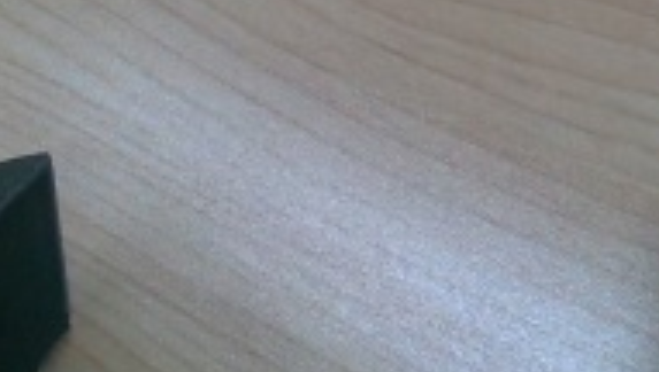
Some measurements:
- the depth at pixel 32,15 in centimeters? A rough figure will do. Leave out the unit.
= 12
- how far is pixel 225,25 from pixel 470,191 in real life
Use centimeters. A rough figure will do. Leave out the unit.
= 5
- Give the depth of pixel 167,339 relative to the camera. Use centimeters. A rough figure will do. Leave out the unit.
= 10
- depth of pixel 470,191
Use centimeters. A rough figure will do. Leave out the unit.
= 11
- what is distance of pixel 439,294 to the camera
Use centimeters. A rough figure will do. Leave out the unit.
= 10
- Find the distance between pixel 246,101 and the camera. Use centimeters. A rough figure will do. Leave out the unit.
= 11
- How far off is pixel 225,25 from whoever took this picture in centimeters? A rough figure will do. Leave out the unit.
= 12
